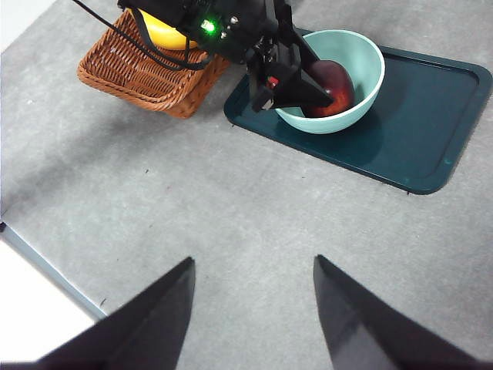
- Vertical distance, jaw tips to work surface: 0.208 m
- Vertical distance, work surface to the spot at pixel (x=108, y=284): 0.000 m
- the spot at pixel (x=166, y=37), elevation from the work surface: 0.045 m
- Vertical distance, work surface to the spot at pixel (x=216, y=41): 0.144 m
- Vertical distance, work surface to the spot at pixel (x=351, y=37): 0.058 m
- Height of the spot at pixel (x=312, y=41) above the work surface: 0.055 m
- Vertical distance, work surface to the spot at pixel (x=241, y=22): 0.153 m
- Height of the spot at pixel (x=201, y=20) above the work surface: 0.161 m
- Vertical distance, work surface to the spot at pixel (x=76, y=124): 0.000 m
